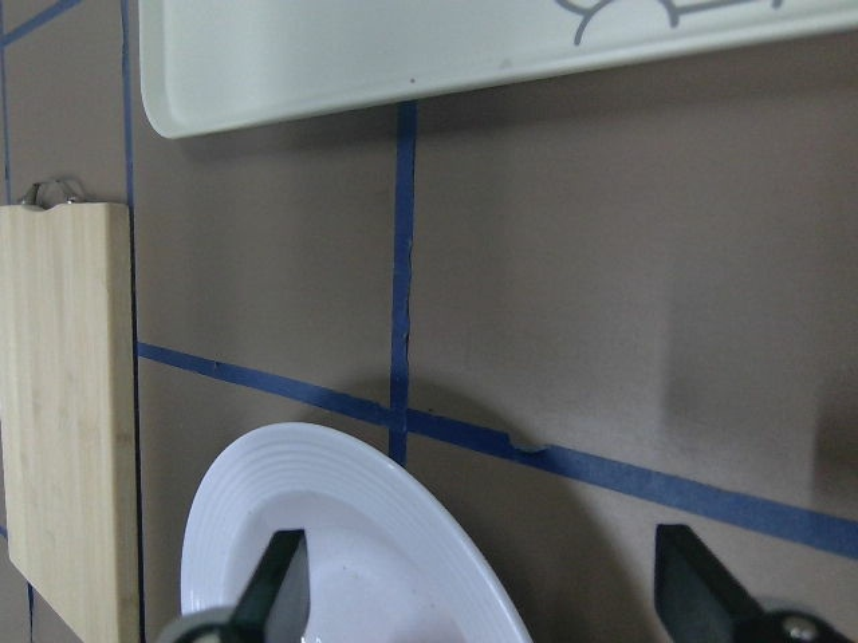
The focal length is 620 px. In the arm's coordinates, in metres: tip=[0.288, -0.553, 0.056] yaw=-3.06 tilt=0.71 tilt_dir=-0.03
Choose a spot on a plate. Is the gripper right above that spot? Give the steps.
Plate: pixel (397, 572)
Where the gripper would land: (579, 497)
Error right in the picture ≈ -0.076 m
Error up in the picture ≈ -0.042 m
Picture right, in the arm's axes = (cos(yaw), sin(yaw)) = (cos(-3.06), sin(-3.06)) = (-0.997, -0.082)
Picture up, in the arm's axes = (-sin(yaw), cos(yaw)) = (0.082, -0.997)
Move = error right × picture right + error up × picture up = -0.076 × (-0.997, -0.082) + (-0.042) × (0.082, -0.997) = (0.072, 0.048) m
Target = tip + move = (0.288, -0.553) + (0.072, 0.048) = (0.360, -0.505) m
Distance to move = √(0.072² + 0.048²) = 0.087 m
Lined up (within 0.02 m)? 0.087 ≥ 0.02, so no
